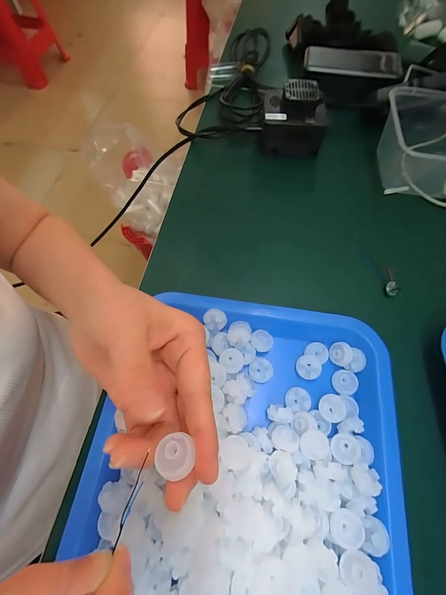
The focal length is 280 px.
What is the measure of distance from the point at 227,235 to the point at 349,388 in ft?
1.05

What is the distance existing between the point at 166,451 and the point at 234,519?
8.0cm

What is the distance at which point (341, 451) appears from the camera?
21.2 centimetres

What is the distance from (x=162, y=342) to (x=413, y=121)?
420 mm

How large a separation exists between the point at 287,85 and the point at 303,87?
20 millimetres

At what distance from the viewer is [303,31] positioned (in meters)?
0.42

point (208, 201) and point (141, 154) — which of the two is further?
point (141, 154)

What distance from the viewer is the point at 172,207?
1.535 ft

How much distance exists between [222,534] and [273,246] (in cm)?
39.7

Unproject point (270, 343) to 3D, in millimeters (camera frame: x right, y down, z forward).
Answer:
(44, 43, 258)

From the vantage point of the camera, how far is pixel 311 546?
0.18 meters

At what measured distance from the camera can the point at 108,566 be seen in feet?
0.32

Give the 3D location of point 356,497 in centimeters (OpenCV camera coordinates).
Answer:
(9.3, 13.9, 19.5)

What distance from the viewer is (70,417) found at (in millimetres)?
305

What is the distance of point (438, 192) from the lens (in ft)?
1.10

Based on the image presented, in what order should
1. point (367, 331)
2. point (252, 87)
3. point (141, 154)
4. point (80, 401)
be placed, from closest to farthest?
point (367, 331), point (80, 401), point (252, 87), point (141, 154)

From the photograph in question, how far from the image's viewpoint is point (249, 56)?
429mm

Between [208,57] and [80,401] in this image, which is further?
[208,57]

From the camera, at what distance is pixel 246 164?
0.38 m

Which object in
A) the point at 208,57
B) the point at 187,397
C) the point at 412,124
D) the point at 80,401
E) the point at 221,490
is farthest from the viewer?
the point at 208,57

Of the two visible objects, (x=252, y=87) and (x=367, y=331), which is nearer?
(x=367, y=331)

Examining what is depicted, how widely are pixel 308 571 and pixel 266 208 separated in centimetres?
39.7

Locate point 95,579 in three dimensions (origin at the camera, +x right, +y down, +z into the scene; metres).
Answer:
(-0.043, 0.095, 0.094)
